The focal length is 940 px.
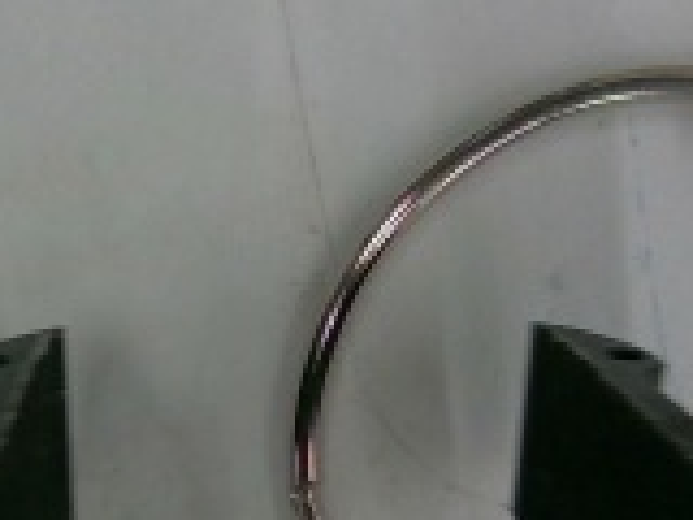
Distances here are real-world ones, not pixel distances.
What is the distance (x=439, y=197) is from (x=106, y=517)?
5.5cm

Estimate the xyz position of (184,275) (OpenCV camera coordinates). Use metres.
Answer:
(-0.019, 0.002, 0.108)

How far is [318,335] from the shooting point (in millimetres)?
110

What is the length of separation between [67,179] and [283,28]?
30mm

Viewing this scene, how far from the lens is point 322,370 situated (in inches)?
4.34

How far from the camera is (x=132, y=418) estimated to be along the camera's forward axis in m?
0.109

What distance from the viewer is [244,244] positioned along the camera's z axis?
0.109m

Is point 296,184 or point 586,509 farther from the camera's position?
point 296,184

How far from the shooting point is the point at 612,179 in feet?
0.374

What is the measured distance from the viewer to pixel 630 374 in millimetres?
82

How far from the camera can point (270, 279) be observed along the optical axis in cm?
11.0

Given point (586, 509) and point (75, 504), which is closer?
point (586, 509)

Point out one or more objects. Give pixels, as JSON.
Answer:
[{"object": "ring", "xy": [322, 431]}]

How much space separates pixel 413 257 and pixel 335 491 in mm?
29

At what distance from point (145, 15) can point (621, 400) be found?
65 millimetres

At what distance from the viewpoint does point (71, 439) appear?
0.108m

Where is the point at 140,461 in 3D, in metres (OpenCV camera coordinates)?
(-0.025, 0.024, 0.109)
